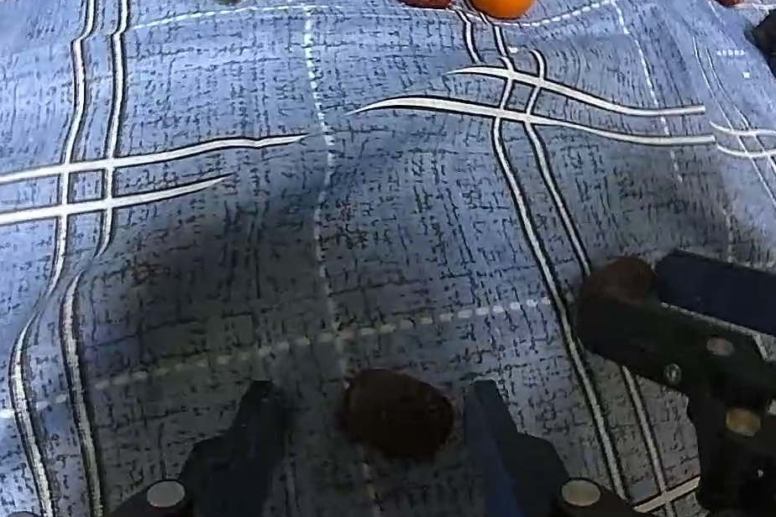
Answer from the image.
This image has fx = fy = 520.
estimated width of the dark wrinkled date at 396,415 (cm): 3
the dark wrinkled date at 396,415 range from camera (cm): 12
